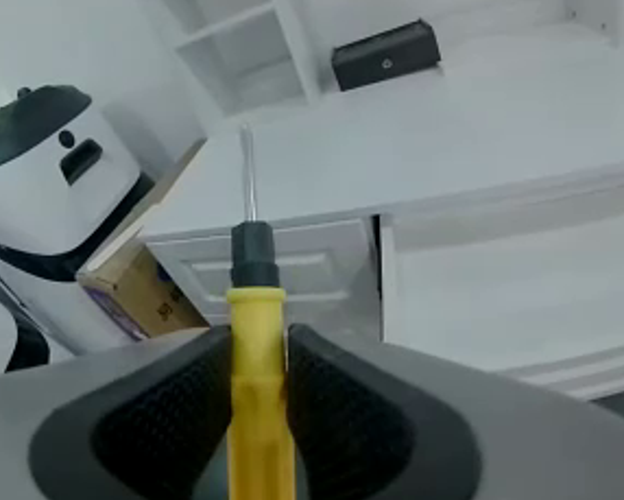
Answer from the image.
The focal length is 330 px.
The spot at pixel (315, 383) — depth (m)? A rough figure will do. -> 0.10 meters
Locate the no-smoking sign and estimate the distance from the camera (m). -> no no-smoking sign in view
Find the yellow-handled screwdriver and give the pixel. -> (258, 444)
Distance, the spot at pixel (223, 352) to the spot at pixel (14, 346) (m)? A rough figure will do. -> 0.75 meters
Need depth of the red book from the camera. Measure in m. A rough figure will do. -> not in this picture
